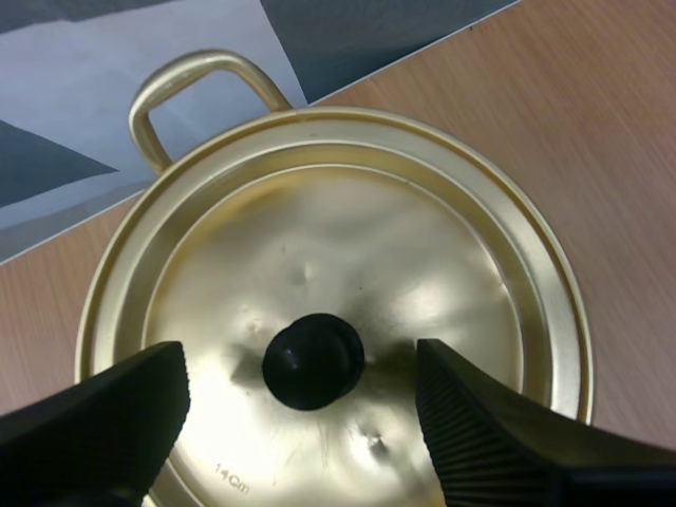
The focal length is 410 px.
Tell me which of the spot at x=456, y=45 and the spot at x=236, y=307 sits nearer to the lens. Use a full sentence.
For the spot at x=456, y=45 versus the spot at x=236, y=307, closer to the camera is the spot at x=236, y=307.
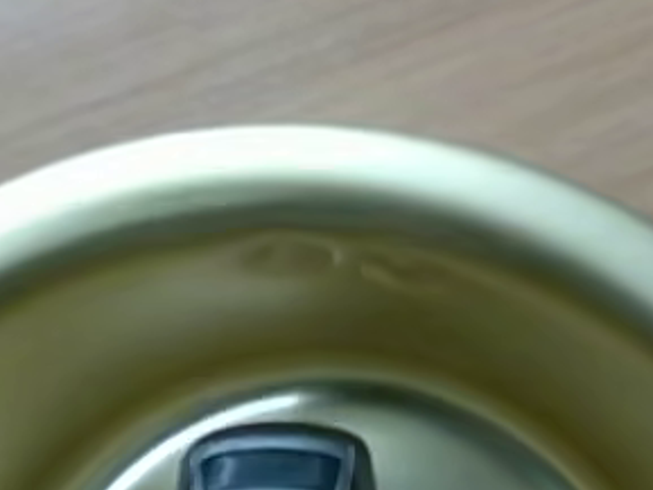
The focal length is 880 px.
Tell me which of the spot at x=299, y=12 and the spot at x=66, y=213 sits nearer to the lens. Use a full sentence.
For the spot at x=299, y=12 versus the spot at x=66, y=213, closer to the camera is the spot at x=66, y=213.
